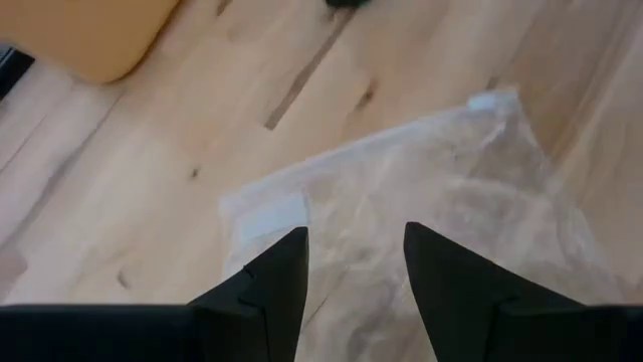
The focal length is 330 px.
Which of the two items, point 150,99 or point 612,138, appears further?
point 150,99

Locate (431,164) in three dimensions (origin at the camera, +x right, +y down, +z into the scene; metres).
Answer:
(0.065, -0.012, 0.197)

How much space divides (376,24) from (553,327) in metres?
0.247

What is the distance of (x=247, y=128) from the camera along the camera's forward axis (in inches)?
9.86

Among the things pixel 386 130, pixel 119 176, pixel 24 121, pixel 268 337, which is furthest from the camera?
pixel 24 121

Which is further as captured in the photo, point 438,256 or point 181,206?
point 181,206

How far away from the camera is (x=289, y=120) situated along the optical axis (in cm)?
24.1

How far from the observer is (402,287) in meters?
0.179

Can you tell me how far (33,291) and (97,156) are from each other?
0.121 m

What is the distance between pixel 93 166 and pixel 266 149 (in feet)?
0.574

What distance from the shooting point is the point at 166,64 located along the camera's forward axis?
308 mm

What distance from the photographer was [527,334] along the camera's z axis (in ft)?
0.159

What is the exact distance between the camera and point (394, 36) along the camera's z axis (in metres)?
0.237

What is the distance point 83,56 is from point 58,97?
103 millimetres

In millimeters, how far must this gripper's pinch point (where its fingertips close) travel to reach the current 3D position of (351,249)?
87

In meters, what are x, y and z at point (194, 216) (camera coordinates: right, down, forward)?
(-0.095, 0.024, 0.238)

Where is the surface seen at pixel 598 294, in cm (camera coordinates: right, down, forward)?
(12.9, 5.2, 15.1)

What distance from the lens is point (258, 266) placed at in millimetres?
74

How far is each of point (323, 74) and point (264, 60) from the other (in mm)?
57

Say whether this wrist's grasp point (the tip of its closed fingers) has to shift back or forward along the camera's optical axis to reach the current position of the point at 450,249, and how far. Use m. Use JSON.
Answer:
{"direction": "back", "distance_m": 0.029}

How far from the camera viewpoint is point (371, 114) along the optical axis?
0.726ft

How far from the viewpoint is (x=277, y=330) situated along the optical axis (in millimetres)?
70

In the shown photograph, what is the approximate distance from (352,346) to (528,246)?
0.107m

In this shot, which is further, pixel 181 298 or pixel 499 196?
pixel 181 298

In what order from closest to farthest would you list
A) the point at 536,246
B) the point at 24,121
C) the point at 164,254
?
the point at 536,246 < the point at 164,254 < the point at 24,121

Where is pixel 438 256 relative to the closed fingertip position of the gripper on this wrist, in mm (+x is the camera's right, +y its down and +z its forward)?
(17, -2, -32)

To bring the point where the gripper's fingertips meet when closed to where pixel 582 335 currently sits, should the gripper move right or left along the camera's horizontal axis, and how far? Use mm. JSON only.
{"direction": "right", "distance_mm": 21}
